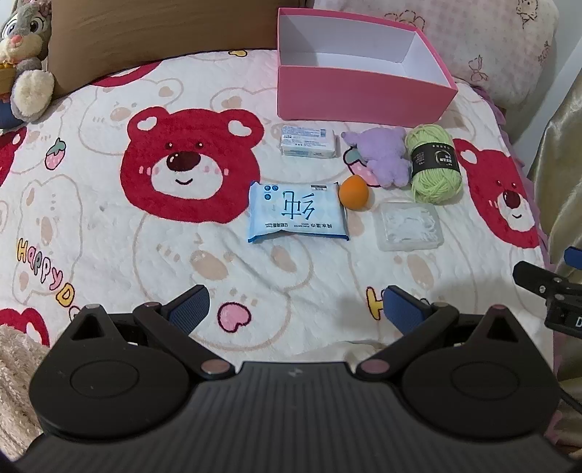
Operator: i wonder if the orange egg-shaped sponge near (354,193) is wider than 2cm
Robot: yes
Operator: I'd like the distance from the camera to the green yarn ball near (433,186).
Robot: 34.8cm
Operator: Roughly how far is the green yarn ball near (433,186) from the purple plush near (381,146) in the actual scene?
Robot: 9.6cm
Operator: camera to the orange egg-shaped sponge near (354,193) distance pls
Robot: 35.2cm
